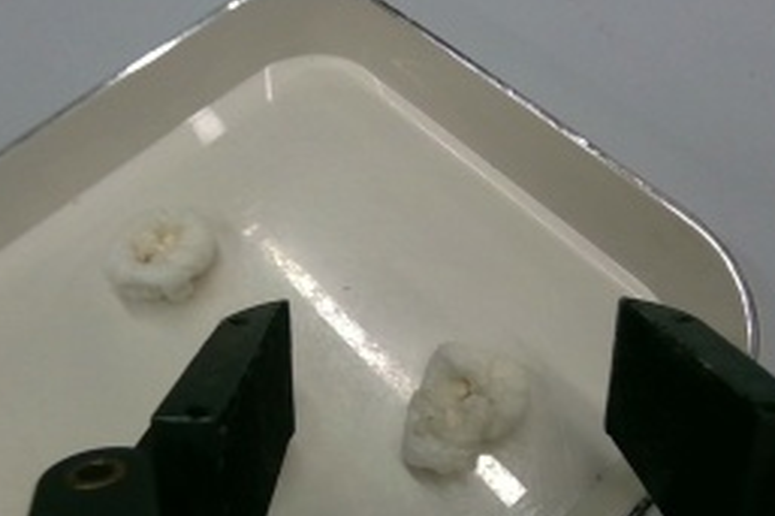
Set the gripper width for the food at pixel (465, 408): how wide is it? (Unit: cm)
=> 1.9 cm
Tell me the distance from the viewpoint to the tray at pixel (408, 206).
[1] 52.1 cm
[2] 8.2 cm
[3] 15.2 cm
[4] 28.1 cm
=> [3] 15.2 cm
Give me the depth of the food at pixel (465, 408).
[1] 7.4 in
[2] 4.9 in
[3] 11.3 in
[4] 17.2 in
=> [2] 4.9 in
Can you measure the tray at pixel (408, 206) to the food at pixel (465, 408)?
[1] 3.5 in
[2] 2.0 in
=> [2] 2.0 in
